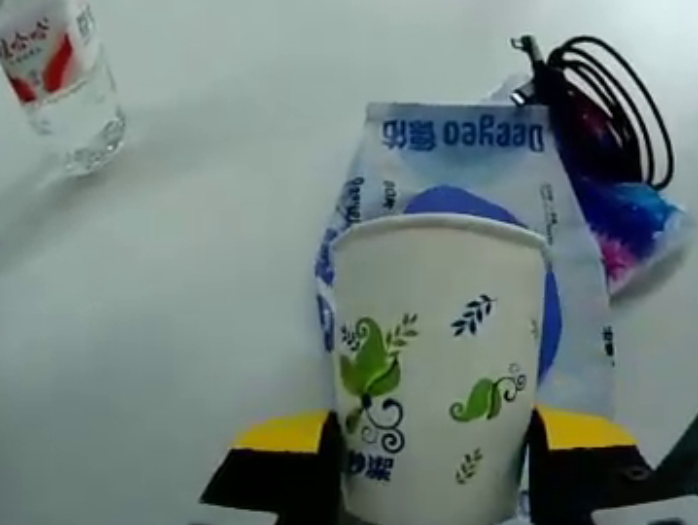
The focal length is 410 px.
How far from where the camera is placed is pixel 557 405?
14.7 cm

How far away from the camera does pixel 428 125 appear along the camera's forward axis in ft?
0.660

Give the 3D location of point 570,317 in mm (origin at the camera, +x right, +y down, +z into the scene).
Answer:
(97, 26, 162)

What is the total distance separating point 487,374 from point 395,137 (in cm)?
14.7

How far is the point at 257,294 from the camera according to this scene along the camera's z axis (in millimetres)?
179

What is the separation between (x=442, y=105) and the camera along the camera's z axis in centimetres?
19.7

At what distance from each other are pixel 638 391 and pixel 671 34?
19.49 inches

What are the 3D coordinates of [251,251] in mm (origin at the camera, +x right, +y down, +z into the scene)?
(-46, -5, 189)

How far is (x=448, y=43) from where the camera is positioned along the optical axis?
0.274 meters

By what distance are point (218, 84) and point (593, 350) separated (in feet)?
0.871

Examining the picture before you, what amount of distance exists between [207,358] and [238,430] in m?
0.033

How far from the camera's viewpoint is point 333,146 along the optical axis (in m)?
0.219

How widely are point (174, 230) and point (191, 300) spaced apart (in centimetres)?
4.0

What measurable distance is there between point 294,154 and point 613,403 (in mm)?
198

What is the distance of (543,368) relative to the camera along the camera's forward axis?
15.5 cm

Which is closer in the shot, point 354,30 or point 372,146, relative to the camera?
point 372,146

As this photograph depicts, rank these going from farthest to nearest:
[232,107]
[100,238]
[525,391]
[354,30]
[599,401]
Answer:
[354,30], [232,107], [100,238], [599,401], [525,391]

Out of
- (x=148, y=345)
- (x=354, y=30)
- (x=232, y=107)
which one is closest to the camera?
(x=148, y=345)

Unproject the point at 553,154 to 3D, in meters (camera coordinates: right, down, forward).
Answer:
(0.107, -0.057, 0.193)

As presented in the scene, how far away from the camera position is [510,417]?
9.1cm

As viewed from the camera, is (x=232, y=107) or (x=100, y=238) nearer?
(x=100, y=238)

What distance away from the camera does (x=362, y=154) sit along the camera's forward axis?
20.2cm

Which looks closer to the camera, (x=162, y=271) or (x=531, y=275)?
(x=531, y=275)
